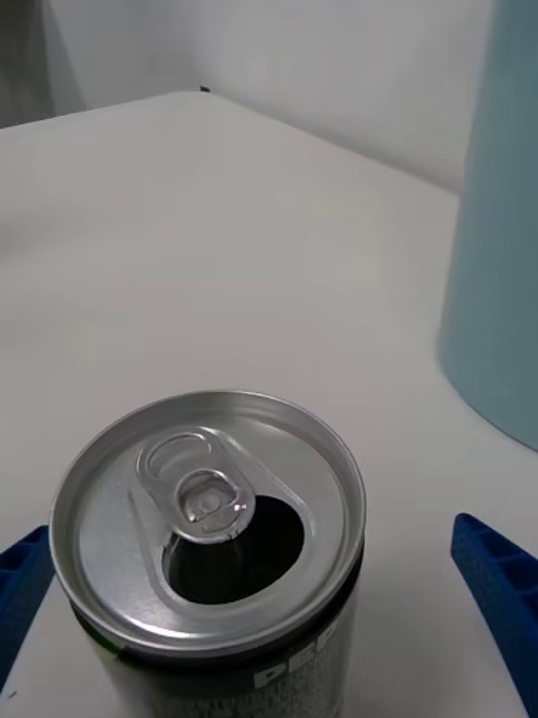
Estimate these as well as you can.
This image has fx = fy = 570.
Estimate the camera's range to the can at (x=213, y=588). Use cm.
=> 8.5
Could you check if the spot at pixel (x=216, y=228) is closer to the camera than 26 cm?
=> no
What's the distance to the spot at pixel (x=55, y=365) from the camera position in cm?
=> 29.2
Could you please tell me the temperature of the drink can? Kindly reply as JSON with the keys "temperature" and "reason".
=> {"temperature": null, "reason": "I'm sorry, but a photo can't show how warm or cold the can is."}
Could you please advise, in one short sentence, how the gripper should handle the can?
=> Please grip it gently around its sides and keep it upright, in case there is any liquid inside.
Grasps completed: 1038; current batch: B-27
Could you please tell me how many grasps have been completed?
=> 1038 grasps completed.
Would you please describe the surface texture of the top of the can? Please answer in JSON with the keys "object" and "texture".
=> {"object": "top of the can", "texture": "smooth, shiny metal with raised and recessed contours"}
